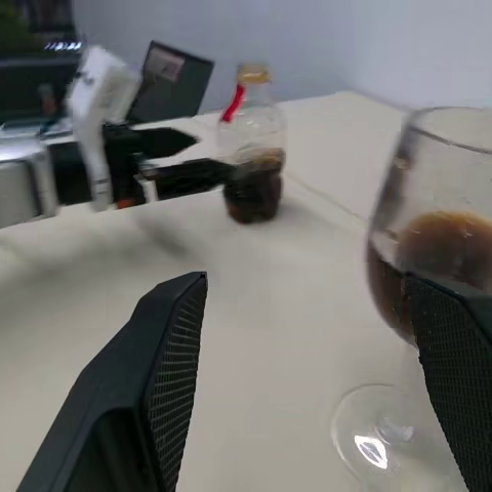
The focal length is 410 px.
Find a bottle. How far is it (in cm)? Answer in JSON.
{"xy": [252, 127], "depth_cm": 36.9}
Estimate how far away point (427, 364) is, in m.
0.090
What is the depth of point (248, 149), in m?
0.369
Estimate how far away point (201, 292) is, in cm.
9.4
